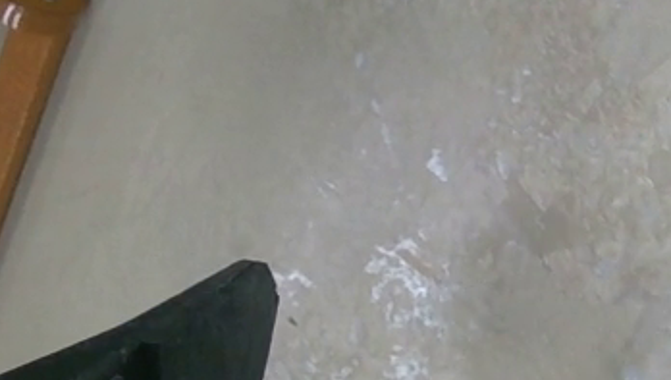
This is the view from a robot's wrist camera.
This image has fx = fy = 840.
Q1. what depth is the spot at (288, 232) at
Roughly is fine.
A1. 15 in

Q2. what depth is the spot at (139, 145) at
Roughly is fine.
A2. 16 in

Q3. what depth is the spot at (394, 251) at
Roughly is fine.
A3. 14 in

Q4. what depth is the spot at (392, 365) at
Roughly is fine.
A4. 15 in

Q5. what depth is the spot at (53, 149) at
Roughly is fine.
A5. 17 in

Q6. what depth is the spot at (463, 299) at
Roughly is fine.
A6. 14 in

